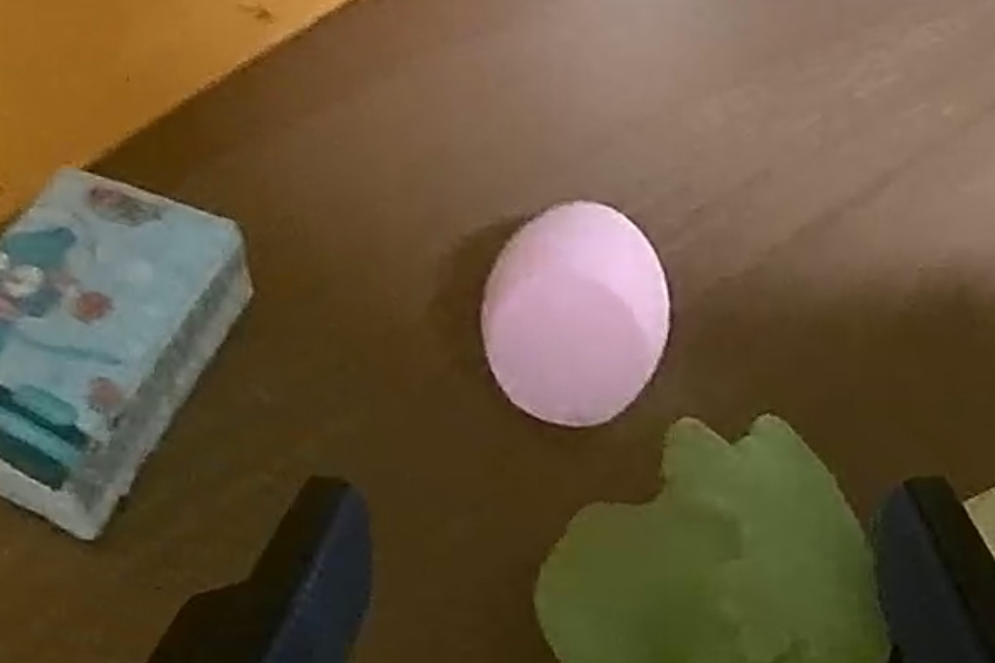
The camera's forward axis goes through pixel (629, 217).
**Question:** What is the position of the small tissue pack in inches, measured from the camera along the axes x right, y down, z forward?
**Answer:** (-4.1, 0.9, 6.9)

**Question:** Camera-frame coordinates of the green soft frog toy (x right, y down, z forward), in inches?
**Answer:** (0.6, 2.2, 5.8)

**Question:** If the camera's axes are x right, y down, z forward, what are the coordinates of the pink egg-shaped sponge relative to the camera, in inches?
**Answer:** (-0.3, 0.6, 7.5)

